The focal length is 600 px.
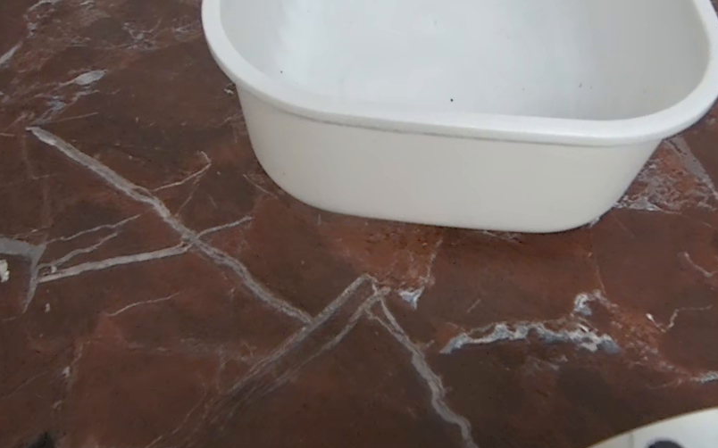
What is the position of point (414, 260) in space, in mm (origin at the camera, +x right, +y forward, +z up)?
(19, 213, -10)

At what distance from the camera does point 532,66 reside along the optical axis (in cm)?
27.1

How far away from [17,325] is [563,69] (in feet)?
0.776

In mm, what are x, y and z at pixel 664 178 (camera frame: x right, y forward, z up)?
(119, 237, 18)

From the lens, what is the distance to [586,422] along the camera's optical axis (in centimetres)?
18.5

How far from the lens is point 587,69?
10.38 inches

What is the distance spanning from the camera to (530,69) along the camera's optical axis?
0.885ft

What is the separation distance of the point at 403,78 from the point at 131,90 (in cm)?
11.9

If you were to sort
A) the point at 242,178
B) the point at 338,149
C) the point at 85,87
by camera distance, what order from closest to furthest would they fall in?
the point at 338,149 < the point at 242,178 < the point at 85,87

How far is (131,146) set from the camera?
23.6 cm

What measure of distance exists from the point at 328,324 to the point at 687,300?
12.0 centimetres

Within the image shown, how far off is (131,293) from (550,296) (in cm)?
13.9

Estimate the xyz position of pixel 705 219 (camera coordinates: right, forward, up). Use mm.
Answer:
(127, 226, 3)

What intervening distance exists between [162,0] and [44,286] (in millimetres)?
152

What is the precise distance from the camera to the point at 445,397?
0.616 feet

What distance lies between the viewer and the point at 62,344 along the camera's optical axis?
192mm

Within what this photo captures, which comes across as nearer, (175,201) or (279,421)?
(279,421)

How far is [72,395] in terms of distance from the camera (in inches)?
7.24

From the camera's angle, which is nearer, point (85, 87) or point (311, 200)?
point (311, 200)

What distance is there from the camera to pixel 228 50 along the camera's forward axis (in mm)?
171

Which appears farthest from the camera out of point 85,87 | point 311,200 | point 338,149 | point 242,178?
point 85,87

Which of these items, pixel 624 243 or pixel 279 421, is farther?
pixel 624 243

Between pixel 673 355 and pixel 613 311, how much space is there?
2.0 cm
